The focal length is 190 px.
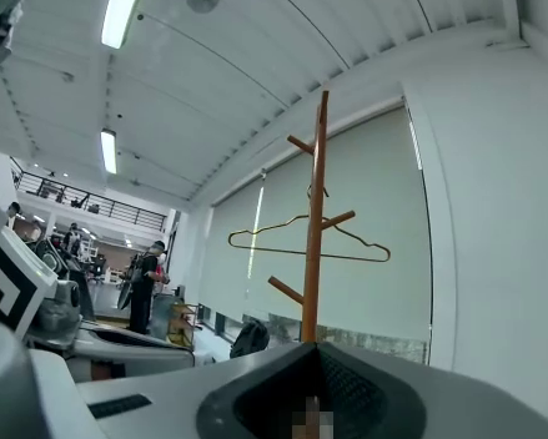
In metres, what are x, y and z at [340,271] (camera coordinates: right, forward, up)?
(0.438, 1.159, -0.344)

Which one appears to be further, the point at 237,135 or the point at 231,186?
the point at 231,186

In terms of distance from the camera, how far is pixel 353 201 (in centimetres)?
127.4

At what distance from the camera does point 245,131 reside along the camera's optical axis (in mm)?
2445

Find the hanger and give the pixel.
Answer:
(285, 250)

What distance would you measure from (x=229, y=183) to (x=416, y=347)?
3236 mm

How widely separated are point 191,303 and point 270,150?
299.9 cm

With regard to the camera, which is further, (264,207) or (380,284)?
(264,207)

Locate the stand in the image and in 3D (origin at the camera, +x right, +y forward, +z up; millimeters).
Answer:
(312, 273), at (82, 387, -118)

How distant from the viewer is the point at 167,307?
2.902 m

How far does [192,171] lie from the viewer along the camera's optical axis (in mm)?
3515

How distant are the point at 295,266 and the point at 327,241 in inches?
14.58

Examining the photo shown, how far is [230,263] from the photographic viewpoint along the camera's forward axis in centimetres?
254.2

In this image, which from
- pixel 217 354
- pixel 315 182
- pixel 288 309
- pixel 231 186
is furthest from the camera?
pixel 231 186

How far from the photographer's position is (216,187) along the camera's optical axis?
138.00 inches

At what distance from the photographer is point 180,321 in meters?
2.855

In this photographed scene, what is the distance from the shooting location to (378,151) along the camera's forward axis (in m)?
1.249

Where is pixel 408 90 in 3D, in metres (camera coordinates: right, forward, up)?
(0.842, 0.956, 0.923)

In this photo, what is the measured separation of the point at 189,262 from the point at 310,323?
12.639 ft
